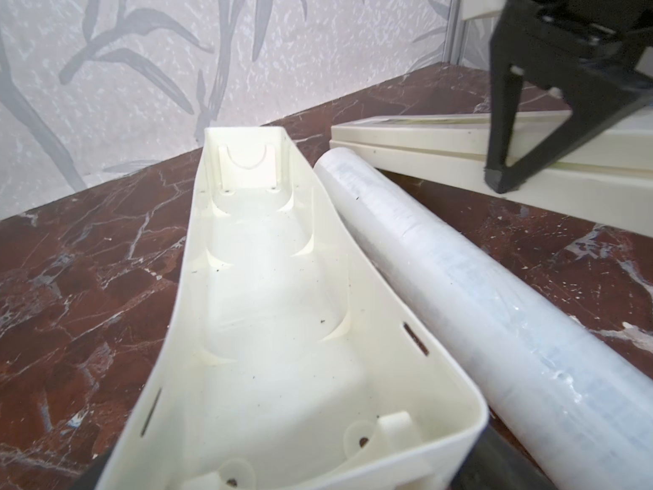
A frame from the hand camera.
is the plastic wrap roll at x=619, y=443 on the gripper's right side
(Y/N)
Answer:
Y.
